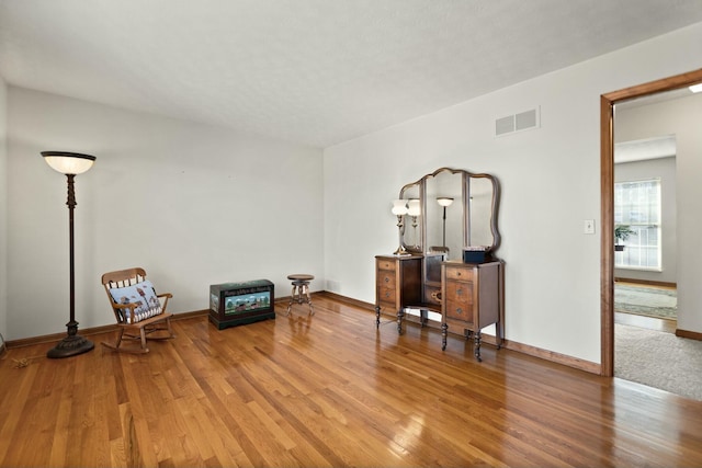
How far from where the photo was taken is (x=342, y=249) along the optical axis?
18.2ft

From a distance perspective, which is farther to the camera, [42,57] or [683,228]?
[683,228]

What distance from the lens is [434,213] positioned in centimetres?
400

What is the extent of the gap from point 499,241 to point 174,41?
3.45m

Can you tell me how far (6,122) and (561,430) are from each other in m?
5.55

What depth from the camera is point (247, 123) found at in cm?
453

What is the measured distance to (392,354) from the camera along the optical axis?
10.5ft

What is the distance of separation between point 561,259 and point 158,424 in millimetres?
3439

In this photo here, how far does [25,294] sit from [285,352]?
2.88 metres

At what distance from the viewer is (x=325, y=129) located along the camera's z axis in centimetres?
483

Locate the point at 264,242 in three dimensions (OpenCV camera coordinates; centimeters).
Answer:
(-140, 14, 526)

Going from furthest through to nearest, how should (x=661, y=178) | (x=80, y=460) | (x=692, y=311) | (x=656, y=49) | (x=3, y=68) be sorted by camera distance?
1. (x=661, y=178)
2. (x=692, y=311)
3. (x=3, y=68)
4. (x=656, y=49)
5. (x=80, y=460)

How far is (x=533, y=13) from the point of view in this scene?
2.18 m

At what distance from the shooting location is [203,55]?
8.93 ft

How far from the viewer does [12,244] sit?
11.1ft

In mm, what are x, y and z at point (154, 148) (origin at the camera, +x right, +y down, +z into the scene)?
(-2592, -1126, 4250)

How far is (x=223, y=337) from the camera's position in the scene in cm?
373

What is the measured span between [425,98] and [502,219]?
1592 millimetres

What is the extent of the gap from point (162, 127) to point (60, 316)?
2.56 meters

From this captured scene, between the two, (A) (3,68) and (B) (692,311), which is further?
(B) (692,311)

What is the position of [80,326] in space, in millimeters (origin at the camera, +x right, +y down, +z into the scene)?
(-3138, 1069, 3746)

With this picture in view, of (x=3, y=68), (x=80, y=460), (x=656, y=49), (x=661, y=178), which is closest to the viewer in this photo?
(x=80, y=460)

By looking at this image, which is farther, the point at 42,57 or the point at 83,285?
the point at 83,285
